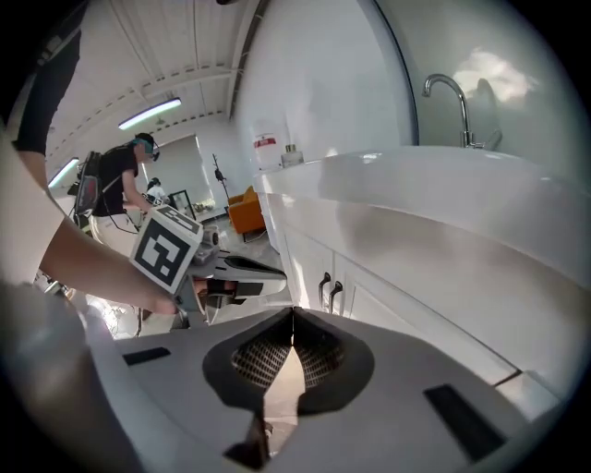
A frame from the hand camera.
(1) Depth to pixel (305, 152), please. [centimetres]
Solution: 92.0 centimetres or so.
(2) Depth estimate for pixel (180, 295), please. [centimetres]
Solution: I'd say 11.9 centimetres.
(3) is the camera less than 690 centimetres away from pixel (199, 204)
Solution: yes
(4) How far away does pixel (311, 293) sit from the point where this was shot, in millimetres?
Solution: Roughly 431 millimetres.
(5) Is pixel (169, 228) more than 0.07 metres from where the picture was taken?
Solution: yes
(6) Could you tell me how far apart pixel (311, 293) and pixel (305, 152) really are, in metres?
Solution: They're about 0.931 metres apart.
